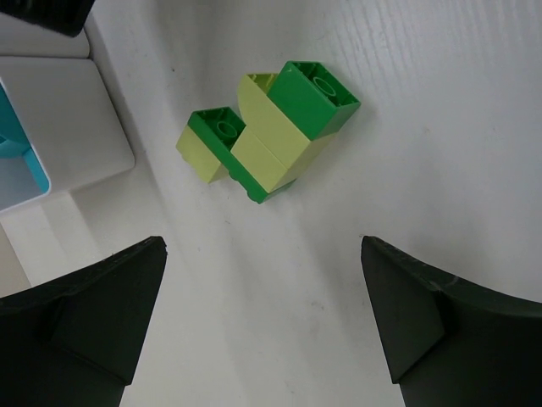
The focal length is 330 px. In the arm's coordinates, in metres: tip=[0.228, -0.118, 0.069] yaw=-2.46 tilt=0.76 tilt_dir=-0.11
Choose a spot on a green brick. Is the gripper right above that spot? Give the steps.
Green brick: pixel (309, 95)
Going straight down, the gripper lands at: (319, 205)
Gap right in the image ≈ 0.008 m, after correcting for the viewing angle (in raw pixels, the point is left of the landing spot)
Gap up in the image ≈ 0.063 m
Image right, in the arm's axes = (cos(yaw), sin(yaw)) = (cos(-2.46), sin(-2.46)) = (-0.777, -0.630)
Image up, in the arm's axes = (-sin(yaw), cos(yaw)) = (0.630, -0.777)
Move = gap right × image right + gap up × image up = 0.008 × (-0.777, -0.630) + 0.063 × (0.630, -0.777) = (0.033, -0.054) m
Target = tip + move = (0.228, -0.118) + (0.033, -0.054) = (0.261, -0.172) m
Distance to move = √(0.033² + (-0.054)²) = 0.063 m
Lined up (within 0.02 m)? 0.063 ≥ 0.02, so no
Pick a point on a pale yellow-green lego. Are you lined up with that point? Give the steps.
Pale yellow-green lego: pixel (192, 148)
Going straight down, the gripper lands at: (319, 205)
Gap right in the image ≈ -0.065 m
Gap up in the image ≈ 0.032 m
Image right, in the arm's axes = (cos(yaw), sin(yaw)) = (cos(-2.46), sin(-2.46)) = (-0.777, -0.630)
Image up, in the arm's axes = (-sin(yaw), cos(yaw)) = (0.630, -0.777)
Move = gap right × image right + gap up × image up = -0.065 × (-0.777, -0.630) + 0.032 × (0.630, -0.777) = (0.071, 0.016) m
Target = tip + move = (0.228, -0.118) + (0.071, 0.016) = (0.299, -0.102) m
Distance to move = √(0.071² + 0.016²) = 0.073 m
Lined up (within 0.02 m)? 0.073 ≥ 0.02, so no
